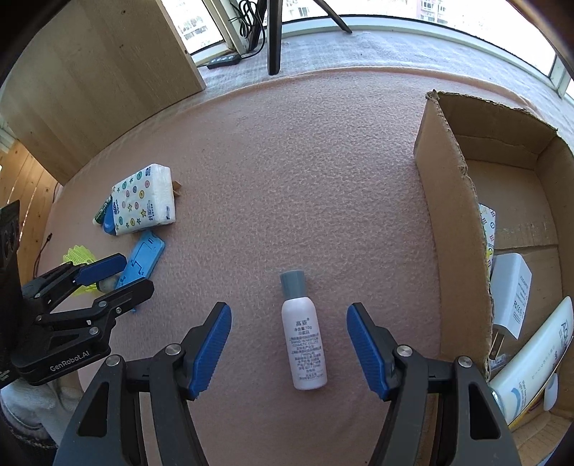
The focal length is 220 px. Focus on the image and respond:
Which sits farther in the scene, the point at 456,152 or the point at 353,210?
the point at 353,210

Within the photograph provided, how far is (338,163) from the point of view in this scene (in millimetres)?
159

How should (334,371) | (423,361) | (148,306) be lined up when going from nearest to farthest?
(423,361) → (334,371) → (148,306)

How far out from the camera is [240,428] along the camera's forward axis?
0.402 feet

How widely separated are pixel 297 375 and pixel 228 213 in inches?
5.07

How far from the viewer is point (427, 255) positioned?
12.6cm

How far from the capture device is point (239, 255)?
0.16m

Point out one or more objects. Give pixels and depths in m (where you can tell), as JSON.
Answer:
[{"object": "patterned pack", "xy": [489, 229]}, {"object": "cardboard box", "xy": [452, 201], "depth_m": 0.090}, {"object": "grey cap", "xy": [293, 285], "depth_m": 0.128}, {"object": "white charger", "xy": [513, 294]}, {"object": "white tube", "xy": [535, 362]}]

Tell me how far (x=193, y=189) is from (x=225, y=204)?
0.150 ft

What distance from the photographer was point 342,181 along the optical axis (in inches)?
6.08

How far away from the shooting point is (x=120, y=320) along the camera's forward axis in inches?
6.91

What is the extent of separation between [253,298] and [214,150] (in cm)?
15.0

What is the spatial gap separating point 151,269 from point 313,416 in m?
0.18

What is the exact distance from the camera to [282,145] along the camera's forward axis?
0.18 metres

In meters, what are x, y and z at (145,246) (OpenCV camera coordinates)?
(-0.138, -0.003, 0.182)

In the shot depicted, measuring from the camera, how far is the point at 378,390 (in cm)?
6.3

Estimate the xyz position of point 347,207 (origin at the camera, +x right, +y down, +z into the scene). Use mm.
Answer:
(41, -29, 149)

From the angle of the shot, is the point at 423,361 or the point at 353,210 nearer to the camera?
the point at 423,361
